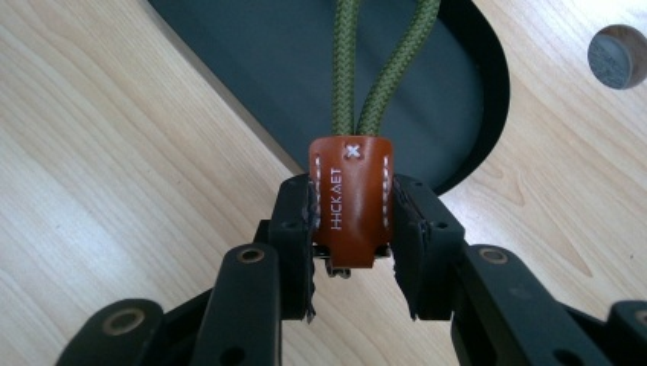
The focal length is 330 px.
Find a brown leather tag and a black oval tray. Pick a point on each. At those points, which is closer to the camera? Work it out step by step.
Brown leather tag: at (351, 159), depth ≈ 9.3 cm
Black oval tray: at (260, 40), depth ≈ 23.5 cm
Compare the depths: 9.3 < 23.5
Closer: brown leather tag
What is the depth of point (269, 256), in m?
0.07
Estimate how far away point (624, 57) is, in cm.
26.0
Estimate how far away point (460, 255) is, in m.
0.07
